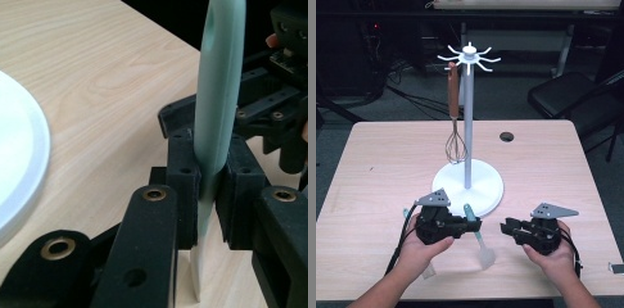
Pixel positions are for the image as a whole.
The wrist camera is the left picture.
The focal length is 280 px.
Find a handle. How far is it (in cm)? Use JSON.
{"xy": [221, 96], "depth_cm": 7.7}
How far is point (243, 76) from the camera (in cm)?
21.0
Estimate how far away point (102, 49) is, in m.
0.357
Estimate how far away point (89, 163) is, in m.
0.243
